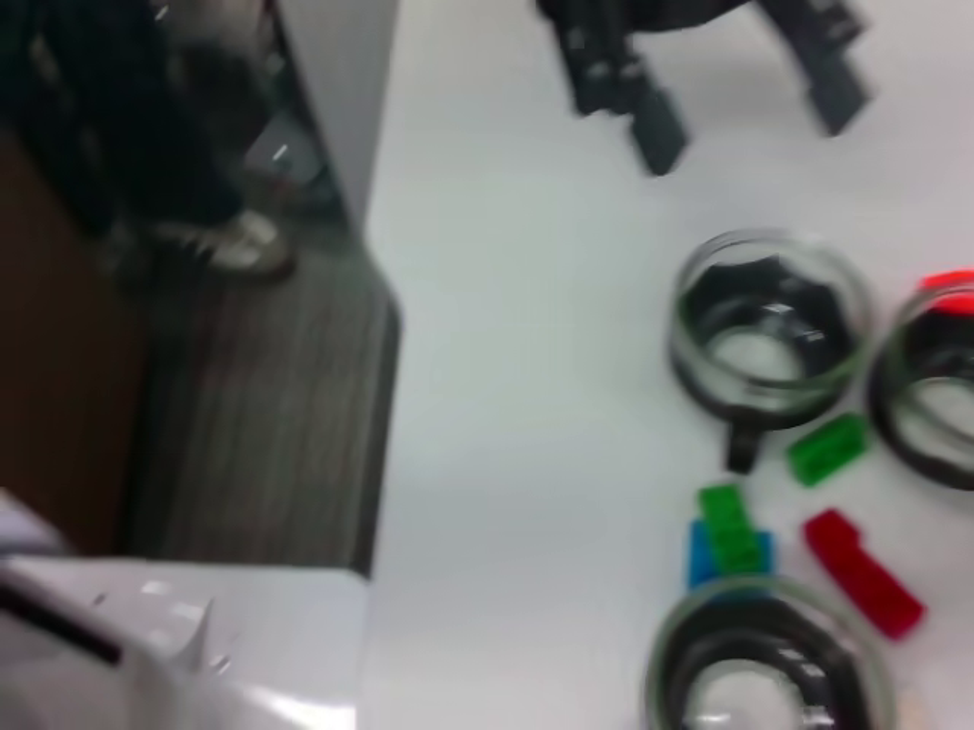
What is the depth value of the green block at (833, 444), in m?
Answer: 0.375
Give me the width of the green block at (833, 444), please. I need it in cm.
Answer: 1.7
